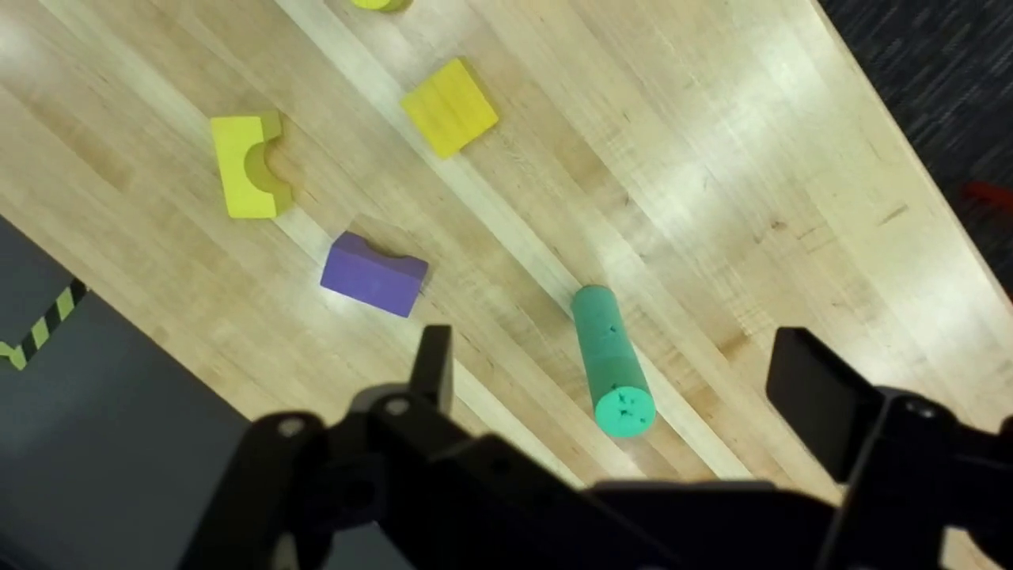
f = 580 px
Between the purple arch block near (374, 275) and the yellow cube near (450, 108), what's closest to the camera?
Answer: yellow cube
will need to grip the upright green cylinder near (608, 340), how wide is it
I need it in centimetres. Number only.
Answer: 3.7
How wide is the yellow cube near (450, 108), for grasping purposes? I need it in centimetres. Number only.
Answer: 5.1
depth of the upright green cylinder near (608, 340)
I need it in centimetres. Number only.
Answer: 40.9
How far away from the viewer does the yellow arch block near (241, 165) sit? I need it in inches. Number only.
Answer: 16.9
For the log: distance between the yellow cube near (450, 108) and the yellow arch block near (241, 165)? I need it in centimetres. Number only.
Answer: 16.5
